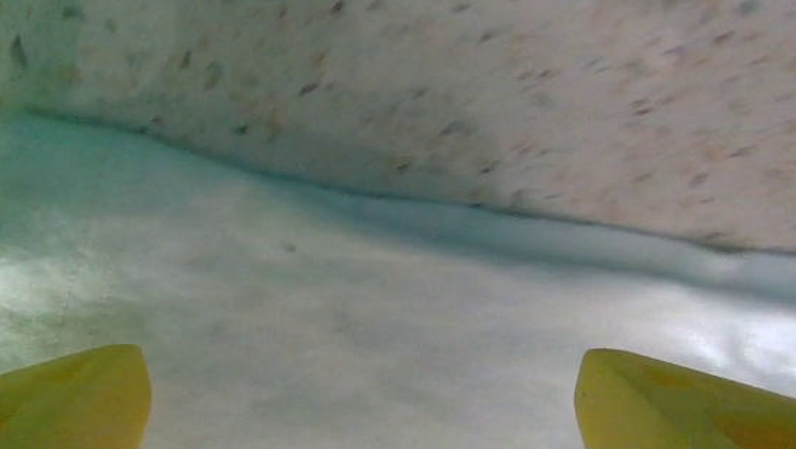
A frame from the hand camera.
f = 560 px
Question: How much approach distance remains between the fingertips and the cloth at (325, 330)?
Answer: Something like 1.6 cm.

